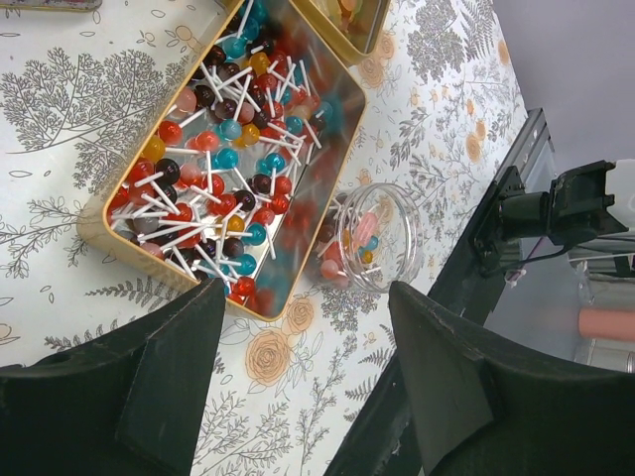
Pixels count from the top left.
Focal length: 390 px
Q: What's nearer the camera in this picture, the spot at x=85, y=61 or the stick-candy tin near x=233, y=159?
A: The spot at x=85, y=61
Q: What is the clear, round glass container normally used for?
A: storing small items or food
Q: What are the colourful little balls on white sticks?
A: They are lollipops.
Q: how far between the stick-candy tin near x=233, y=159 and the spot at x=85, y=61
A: 3.8 inches
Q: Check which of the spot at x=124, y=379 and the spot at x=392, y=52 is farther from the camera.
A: The spot at x=392, y=52
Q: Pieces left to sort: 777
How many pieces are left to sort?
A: There are 777 pieces left to sort.
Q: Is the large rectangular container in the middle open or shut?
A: open
